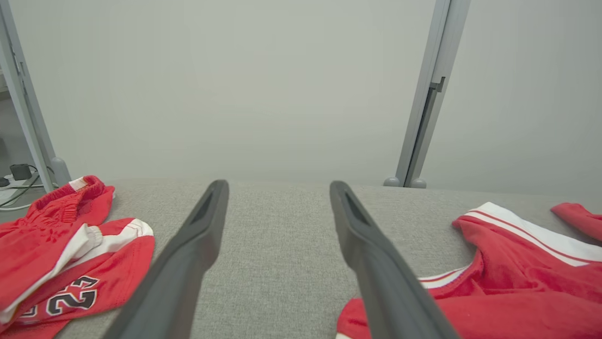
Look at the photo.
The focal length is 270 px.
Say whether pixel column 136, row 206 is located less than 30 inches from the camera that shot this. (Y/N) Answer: Y
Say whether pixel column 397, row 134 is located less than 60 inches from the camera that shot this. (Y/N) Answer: Y
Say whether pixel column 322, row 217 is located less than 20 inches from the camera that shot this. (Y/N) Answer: Y
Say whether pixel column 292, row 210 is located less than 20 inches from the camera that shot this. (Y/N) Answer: Y
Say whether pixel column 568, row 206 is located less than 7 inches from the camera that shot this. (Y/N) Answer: N
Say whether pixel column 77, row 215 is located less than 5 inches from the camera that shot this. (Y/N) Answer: N
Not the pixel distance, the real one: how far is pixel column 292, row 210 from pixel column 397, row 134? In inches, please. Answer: 17.2 inches
